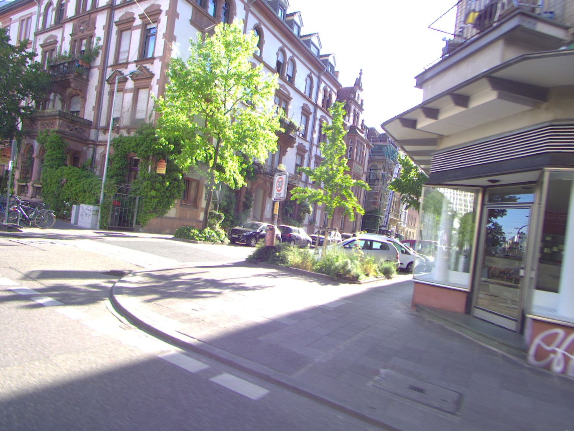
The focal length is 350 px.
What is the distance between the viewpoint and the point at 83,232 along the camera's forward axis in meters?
14.9

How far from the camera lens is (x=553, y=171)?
480 centimetres

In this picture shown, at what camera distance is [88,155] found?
21600 millimetres

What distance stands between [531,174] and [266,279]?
20.4 feet

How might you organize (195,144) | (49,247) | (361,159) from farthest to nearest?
(361,159) > (195,144) > (49,247)

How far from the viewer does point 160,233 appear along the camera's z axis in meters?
19.5

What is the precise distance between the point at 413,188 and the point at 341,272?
20032mm

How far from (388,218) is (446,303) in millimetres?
48706

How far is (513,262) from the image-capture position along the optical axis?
11598mm

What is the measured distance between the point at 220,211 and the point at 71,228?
29.6 ft

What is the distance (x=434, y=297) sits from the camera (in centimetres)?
725

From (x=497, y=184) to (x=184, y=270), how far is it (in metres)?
7.33

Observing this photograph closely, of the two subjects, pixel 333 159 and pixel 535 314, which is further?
pixel 333 159

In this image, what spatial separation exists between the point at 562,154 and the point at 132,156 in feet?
64.3

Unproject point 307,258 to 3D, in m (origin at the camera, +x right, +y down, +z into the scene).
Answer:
(0.67, 1.33, 11.40)

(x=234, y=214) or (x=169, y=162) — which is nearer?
(x=169, y=162)

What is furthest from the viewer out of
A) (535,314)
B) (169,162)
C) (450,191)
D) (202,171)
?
(202,171)

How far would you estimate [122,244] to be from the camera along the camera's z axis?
13172mm

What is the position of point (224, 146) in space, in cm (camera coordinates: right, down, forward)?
(-370, -389, 2095)

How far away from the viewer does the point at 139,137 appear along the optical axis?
736 inches

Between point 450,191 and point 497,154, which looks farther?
point 450,191

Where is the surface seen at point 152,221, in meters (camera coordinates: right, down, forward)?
(-7.17, 0.29, 18.96)

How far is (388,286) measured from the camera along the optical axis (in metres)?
11.3
